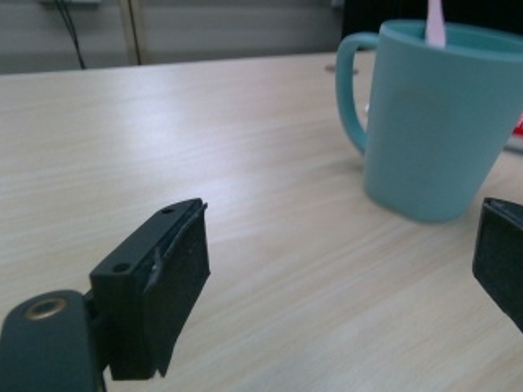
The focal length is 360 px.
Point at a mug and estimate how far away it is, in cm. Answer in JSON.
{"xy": [440, 115], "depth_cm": 17.4}
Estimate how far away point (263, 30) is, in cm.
154.1
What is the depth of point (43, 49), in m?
1.114
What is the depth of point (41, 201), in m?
0.201
